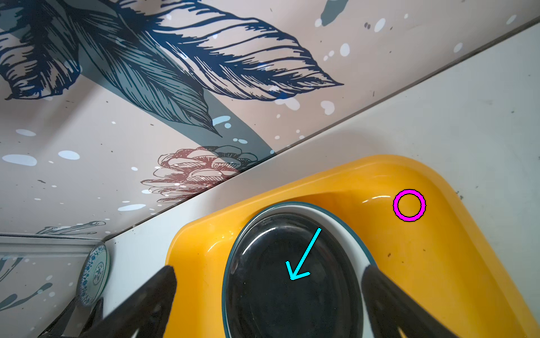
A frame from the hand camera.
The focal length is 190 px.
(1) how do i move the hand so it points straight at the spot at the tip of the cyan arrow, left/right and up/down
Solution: The move is 2.8 cm to the right and 11.1 cm down.
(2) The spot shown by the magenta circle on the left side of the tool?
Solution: No
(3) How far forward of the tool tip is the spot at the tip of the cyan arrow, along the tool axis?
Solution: 7.4 cm.
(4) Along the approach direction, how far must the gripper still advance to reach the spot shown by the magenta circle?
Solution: Close to 10.2 cm.
